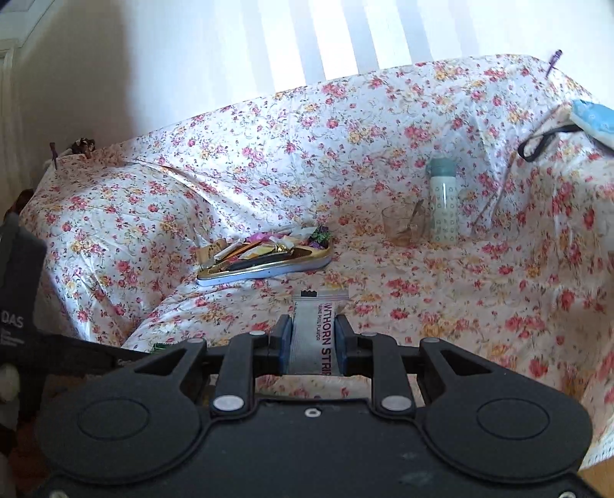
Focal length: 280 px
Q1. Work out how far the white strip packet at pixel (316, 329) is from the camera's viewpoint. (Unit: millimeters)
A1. It's about 123 mm away.

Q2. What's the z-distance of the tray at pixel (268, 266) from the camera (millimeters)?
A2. Depth: 566 mm.

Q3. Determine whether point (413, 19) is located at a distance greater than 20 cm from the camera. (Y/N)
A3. Y

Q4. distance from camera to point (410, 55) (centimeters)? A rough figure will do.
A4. It's about 52 cm away.

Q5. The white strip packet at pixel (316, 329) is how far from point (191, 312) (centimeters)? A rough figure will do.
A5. I'd say 46 cm.

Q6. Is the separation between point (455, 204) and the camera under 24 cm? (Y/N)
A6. N

